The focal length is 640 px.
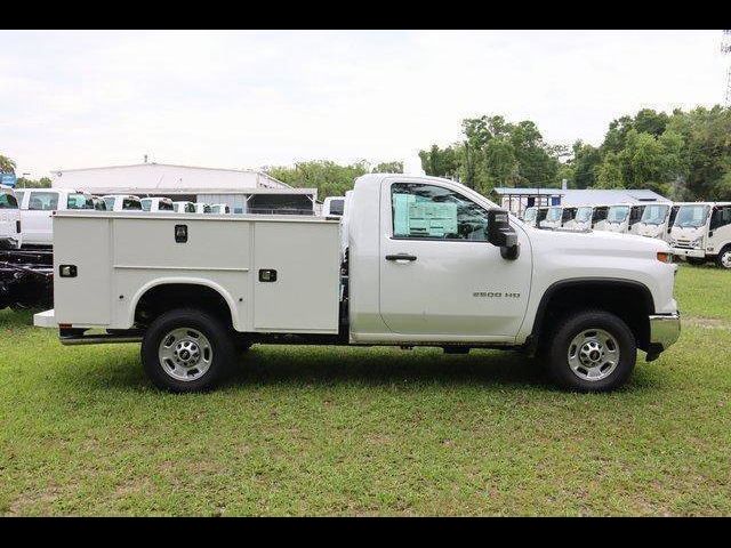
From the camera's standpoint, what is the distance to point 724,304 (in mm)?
11672

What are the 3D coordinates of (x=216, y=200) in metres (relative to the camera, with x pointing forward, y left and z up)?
(50.19, 11.61, 5.74)

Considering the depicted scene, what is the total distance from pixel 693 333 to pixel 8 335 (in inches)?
363

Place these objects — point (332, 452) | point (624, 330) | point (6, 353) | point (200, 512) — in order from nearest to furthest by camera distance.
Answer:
1. point (200, 512)
2. point (332, 452)
3. point (624, 330)
4. point (6, 353)

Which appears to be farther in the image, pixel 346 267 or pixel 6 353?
pixel 6 353

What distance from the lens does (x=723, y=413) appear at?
547cm

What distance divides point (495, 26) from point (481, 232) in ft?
10.5

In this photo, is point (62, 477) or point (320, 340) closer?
point (62, 477)

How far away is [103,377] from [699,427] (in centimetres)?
546

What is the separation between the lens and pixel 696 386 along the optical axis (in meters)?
6.27

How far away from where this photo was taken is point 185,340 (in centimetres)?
582

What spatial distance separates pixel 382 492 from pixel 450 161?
69185mm

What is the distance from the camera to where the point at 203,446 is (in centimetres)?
466

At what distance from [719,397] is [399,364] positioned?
3.10 meters

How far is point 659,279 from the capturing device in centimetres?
582

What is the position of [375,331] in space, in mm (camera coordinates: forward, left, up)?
(5891, -89, -527)

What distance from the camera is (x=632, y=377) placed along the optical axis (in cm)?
655

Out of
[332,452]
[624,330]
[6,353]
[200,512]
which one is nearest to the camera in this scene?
[200,512]

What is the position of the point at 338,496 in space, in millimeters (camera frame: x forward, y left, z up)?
(3926, 164, -1354)

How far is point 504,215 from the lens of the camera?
5.57 meters

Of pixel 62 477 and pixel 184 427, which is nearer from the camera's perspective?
pixel 62 477

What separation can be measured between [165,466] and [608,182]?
218 ft

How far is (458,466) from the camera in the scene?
4.37 meters
